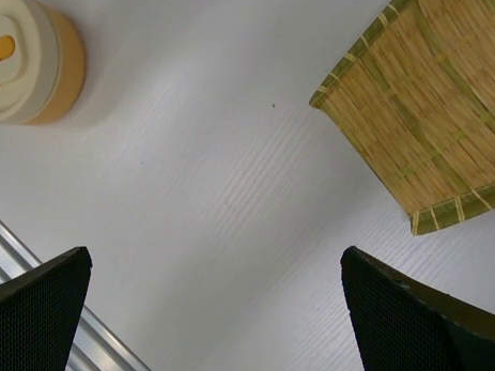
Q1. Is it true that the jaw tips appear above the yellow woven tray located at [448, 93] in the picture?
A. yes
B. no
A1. B. no

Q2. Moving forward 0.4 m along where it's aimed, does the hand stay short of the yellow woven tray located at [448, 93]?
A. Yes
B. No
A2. B. No

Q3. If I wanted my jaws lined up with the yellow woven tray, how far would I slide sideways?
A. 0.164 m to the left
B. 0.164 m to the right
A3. B. 0.164 m to the right

